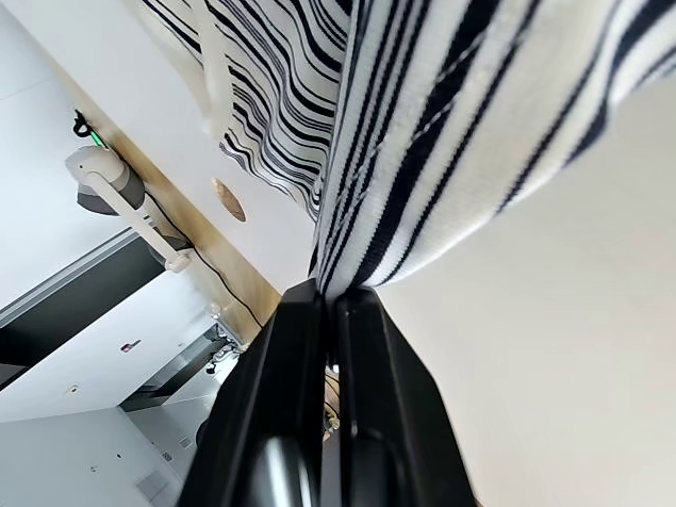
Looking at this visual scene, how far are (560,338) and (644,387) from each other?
2.8 cm

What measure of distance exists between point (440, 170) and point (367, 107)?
21mm

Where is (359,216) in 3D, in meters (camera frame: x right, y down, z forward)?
(0.005, -0.008, 0.074)

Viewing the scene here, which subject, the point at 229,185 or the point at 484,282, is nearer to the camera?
the point at 484,282

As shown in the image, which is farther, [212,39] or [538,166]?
[212,39]

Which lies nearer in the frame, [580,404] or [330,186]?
[330,186]

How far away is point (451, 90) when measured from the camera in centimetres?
6.1

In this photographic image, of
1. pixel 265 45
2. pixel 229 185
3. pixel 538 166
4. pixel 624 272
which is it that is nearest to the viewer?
pixel 538 166

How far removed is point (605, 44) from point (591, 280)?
0.220 feet

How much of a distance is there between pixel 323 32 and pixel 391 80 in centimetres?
4.9

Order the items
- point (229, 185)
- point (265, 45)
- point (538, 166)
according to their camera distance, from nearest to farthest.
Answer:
point (538, 166) < point (265, 45) < point (229, 185)

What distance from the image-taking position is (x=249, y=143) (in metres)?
0.17

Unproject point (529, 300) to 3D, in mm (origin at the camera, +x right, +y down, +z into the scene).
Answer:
(70, 17, 117)

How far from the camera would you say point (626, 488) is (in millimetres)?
143

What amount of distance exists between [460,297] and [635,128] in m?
0.09

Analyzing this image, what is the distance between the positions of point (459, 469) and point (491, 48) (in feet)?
0.22

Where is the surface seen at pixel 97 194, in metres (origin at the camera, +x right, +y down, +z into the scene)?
(-0.423, -0.103, 0.577)

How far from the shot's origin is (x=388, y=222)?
7.3cm

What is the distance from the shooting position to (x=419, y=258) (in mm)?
77

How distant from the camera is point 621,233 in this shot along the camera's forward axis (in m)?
0.08

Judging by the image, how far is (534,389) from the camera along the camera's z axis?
0.15 meters

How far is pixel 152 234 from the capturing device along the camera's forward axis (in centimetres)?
61.9

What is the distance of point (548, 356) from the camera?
128 millimetres
